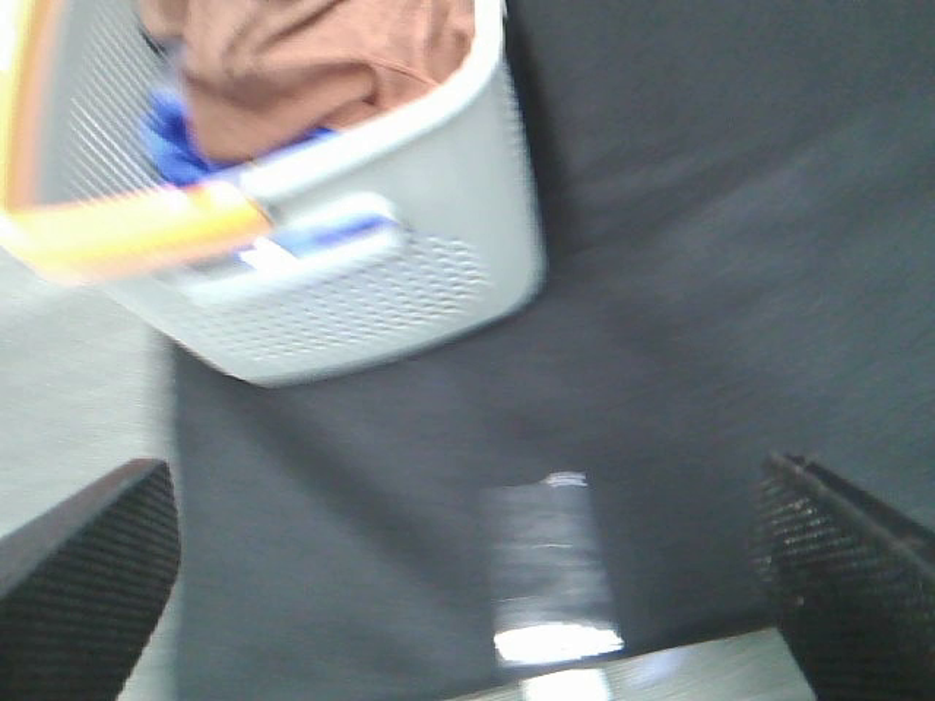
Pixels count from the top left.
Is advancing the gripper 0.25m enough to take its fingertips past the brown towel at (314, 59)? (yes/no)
no
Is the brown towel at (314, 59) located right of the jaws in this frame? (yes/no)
no
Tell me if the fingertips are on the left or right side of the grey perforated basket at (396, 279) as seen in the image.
right
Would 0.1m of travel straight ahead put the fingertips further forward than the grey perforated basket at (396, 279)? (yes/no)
no
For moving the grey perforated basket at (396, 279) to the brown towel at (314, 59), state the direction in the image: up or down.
up
